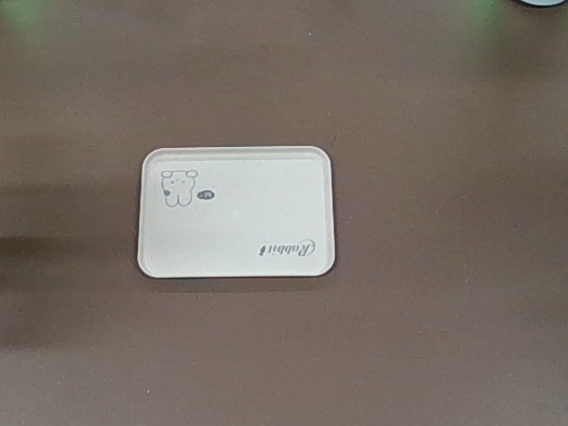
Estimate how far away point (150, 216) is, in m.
1.134
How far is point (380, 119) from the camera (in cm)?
119.0
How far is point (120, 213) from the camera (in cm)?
114.2
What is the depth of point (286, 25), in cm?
124.8
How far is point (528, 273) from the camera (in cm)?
109.0
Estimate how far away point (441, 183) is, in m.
1.151
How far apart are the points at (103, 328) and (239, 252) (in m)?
0.238
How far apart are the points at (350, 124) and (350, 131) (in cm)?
1.2
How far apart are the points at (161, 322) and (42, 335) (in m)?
0.180
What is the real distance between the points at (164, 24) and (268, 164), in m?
0.333
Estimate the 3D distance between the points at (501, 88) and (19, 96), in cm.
82.4
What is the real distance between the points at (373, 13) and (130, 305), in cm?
66.7
